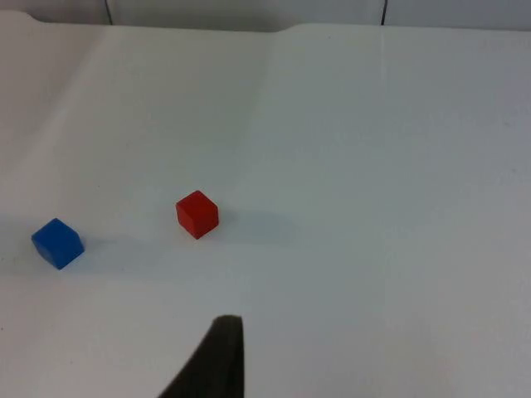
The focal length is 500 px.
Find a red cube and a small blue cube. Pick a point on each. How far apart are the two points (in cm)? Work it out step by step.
Red cube: pixel (196, 215), depth ~ 47.4 cm
Small blue cube: pixel (56, 244), depth ~ 45.7 cm
Offset across the image ~ 12.5 cm
Depth offset = 47.4 - 45.7 = 1.7 cm
Distance = sqrt(offset across the image**2 + depth offset**2) = sqrt(12.5**2 + 1.7**2) = 12.6 cm
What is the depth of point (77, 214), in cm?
51.4
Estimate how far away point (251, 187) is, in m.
0.54
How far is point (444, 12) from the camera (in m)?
0.72
